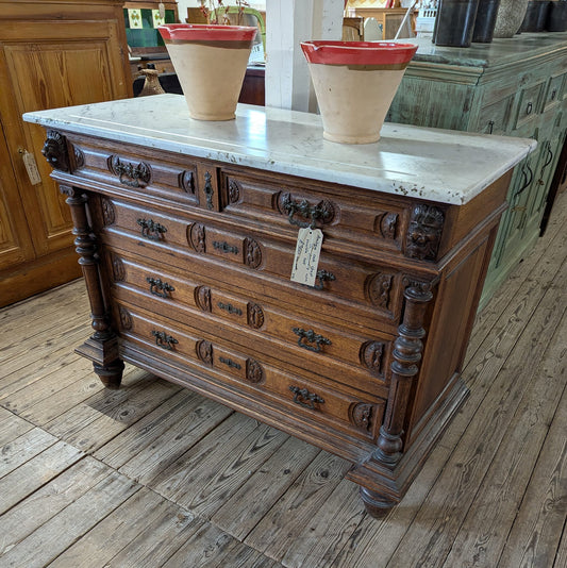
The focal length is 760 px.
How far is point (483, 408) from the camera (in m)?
2.220
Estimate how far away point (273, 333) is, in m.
1.848
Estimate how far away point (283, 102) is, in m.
2.118
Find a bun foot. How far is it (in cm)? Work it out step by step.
Pixel: (376, 503)
Opposite edges: (361, 491), (387, 512)
Size in pixels = sqrt((387 - 361)**2 + (512 - 491)**2) = 33 px
True size ~ 8.0 cm
Distance = focal length * true size / size in pixels = 760 * 8.0 / 33 = 184.2 cm
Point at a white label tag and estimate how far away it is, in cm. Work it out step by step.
Pixel: (306, 255)
Opposite edges: (302, 283), (312, 229)
Size in pixels = sqrt((312 - 302)**2 + (283 - 229)**2) = 55 px
True size ~ 11.9 cm
Distance = focal length * true size / size in pixels = 760 * 11.9 / 55 = 164.4 cm
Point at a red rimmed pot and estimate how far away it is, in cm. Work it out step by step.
Pixel: (355, 85)
Opposite edges: (338, 142), (369, 42)
Size in pixels = sqrt((369 - 338)**2 + (142 - 42)**2) = 105 px
True size ~ 22.0 cm
Distance = focal length * true size / size in pixels = 760 * 22.0 / 105 = 159.2 cm
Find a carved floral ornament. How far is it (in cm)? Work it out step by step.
Pixel: (424, 232)
Opposite edges: (419, 260), (430, 205)
Size in pixels = sqrt((430 - 419)**2 + (260 - 205)**2) = 56 px
True size ~ 10.8 cm
Distance = focal length * true size / size in pixels = 760 * 10.8 / 56 = 146.6 cm
